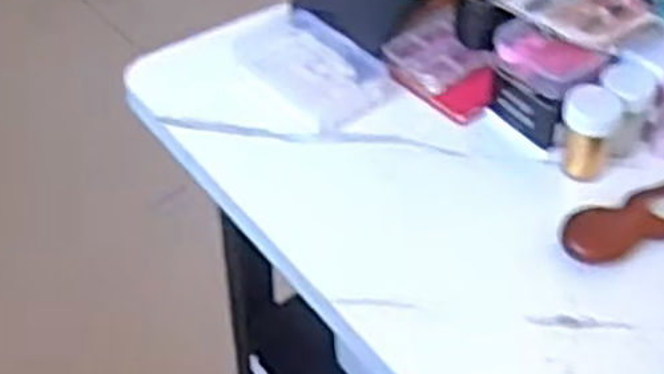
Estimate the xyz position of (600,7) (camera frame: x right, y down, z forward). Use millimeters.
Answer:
(151, -101, 551)

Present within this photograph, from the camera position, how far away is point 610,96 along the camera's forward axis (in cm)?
53.9

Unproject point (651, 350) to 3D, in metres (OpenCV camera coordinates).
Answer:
(0.152, 0.078, 0.474)

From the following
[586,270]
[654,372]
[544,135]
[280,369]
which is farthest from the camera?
[280,369]

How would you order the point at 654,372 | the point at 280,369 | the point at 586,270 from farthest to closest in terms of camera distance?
the point at 280,369, the point at 586,270, the point at 654,372

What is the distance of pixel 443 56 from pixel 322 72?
0.247 feet

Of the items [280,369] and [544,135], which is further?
[280,369]

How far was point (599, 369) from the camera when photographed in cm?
47.3

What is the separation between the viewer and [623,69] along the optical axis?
55.8cm

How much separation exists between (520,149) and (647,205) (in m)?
0.086

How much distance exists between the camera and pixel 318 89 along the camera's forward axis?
24.05 inches

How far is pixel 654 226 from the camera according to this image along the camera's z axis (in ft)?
1.727

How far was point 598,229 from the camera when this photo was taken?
526 millimetres

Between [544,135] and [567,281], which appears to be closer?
[567,281]

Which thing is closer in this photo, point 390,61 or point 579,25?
point 579,25

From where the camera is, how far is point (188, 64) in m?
0.629

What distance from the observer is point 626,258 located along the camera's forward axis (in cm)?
51.7

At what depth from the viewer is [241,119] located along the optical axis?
1.985 ft

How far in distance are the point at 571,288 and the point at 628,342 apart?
1.75 inches

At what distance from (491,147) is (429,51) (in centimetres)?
7.4

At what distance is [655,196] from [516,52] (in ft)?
0.366

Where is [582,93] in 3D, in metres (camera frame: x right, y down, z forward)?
(0.137, -0.051, 0.543)

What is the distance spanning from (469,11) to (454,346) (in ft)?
0.734
